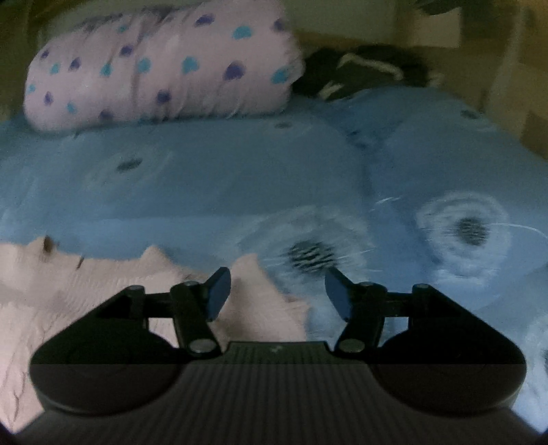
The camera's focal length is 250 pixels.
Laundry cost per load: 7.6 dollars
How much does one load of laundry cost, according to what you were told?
One load of laundry costs 7.6 dollars.

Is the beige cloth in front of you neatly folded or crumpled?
The beige cloth is crumpled.

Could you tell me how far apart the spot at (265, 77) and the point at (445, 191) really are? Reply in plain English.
A string stretched from the spot at (265, 77) to the point at (445, 191) would measure 44.6 cm.

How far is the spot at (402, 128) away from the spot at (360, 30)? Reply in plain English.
The estimated distance from the spot at (360, 30) to the spot at (402, 128) is 84.1 cm.

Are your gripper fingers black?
Yes, they are black.

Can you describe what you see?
I see a bed with a blue patterned sheet, a pale pillow with small blue shapes at the back, and a crumpled beige cloth near my black gripper.

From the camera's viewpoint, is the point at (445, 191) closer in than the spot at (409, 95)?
Yes.

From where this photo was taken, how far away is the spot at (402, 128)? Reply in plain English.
From where the picture was taken, the spot at (402, 128) is about 41.7 cm away.

